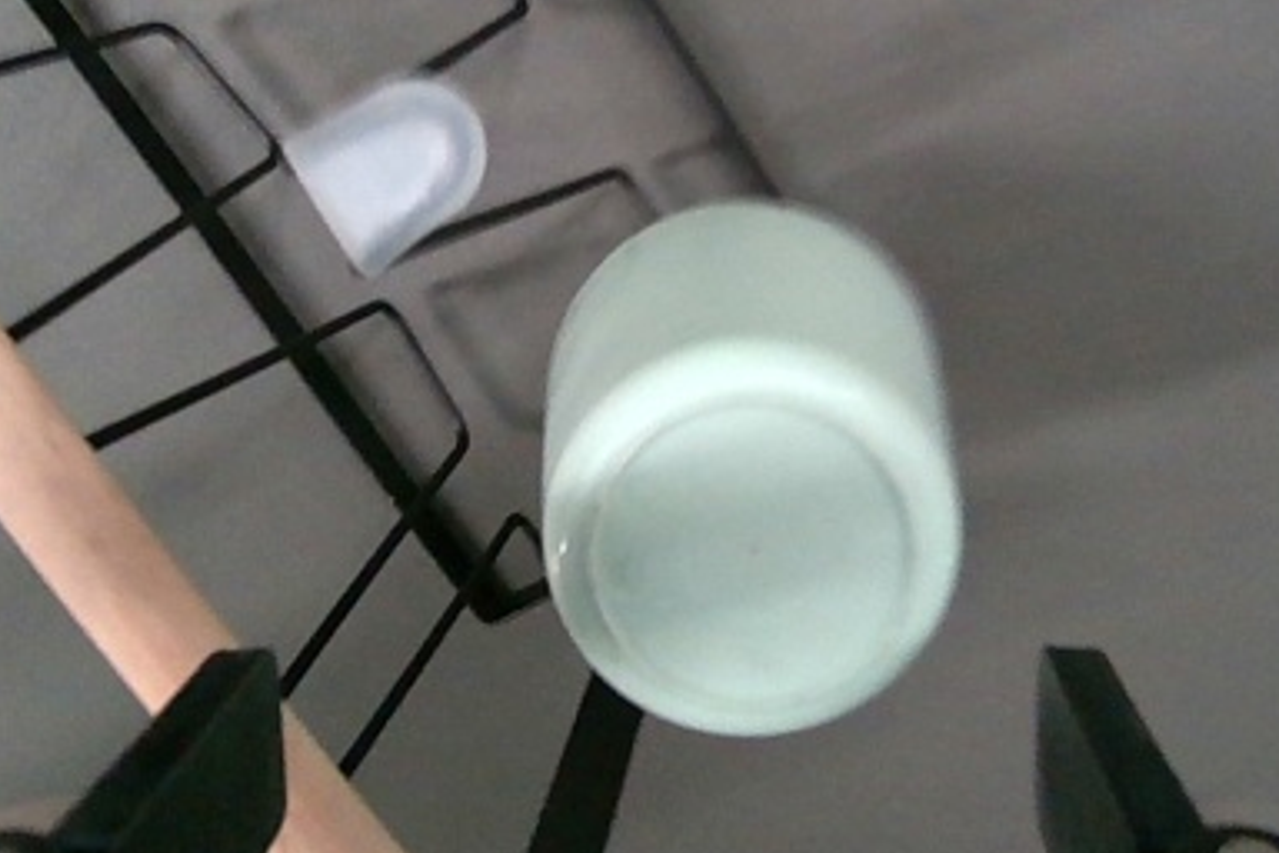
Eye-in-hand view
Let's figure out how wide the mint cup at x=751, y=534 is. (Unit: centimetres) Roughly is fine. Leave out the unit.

6

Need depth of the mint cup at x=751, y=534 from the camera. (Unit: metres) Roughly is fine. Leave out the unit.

0.19

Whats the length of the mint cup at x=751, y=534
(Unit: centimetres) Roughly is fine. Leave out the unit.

9

